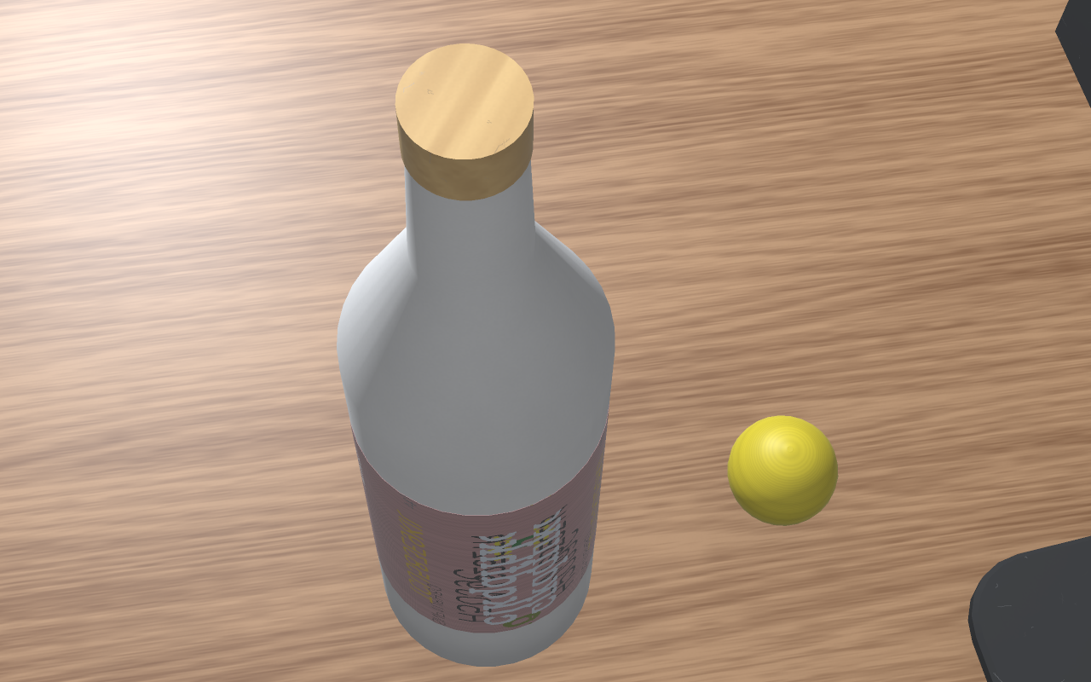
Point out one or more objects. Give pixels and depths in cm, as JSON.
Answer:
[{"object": "ball", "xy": [782, 471], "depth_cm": 63.9}]

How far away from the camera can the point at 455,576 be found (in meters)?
0.56

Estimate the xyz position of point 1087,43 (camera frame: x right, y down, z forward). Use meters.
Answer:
(0.190, -0.104, 0.637)

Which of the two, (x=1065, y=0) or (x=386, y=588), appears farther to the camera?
(x=1065, y=0)

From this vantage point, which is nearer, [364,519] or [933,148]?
[364,519]

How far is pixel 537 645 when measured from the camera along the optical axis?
639 mm

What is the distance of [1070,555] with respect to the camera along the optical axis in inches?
25.84

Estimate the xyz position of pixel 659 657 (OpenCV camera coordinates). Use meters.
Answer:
(0.041, 0.113, 0.648)

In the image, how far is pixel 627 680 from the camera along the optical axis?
0.64m

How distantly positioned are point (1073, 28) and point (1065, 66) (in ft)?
0.40

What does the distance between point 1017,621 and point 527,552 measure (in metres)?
0.20

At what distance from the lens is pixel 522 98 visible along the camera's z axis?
0.39 m

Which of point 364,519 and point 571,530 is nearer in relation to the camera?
point 571,530

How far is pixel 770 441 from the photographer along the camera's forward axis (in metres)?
0.64

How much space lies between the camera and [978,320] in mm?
710

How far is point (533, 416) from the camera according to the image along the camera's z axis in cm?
47.2

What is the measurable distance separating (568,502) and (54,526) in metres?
0.23

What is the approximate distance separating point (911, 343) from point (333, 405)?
22.4cm
